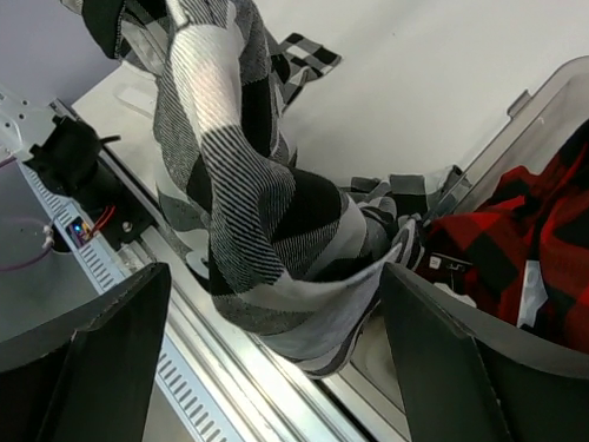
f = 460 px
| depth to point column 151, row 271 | 13.2 centimeters |
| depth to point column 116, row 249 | 62.9 centimeters |
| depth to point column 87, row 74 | 87.8 centimeters |
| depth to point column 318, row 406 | 46.3 centimeters |
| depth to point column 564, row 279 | 31.6 centimeters |
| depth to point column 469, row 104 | 60.1 centimeters |
